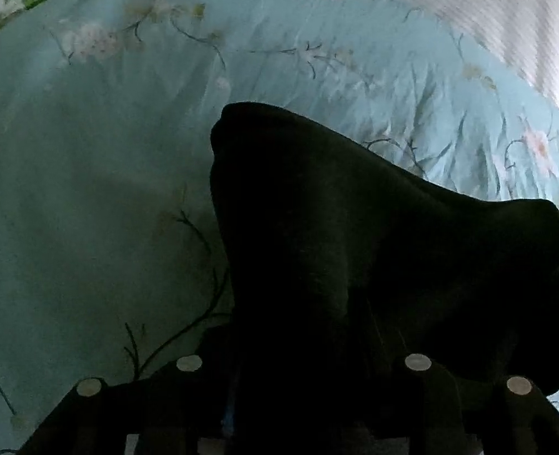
The point at column 443, row 305 further away than the point at column 54, row 47?
1: No
2: Yes
1
The point at column 313, row 71 further away than the point at column 319, row 282?
1: No
2: Yes
2
The point at column 100, row 35 further away than the point at column 475, row 283?
1: Yes
2: No
1
If you stretched a string from the point at column 54, row 47 straight to the point at column 475, row 283, how long would it be?
1: 45.7 centimetres
2: 30.1 centimetres
2
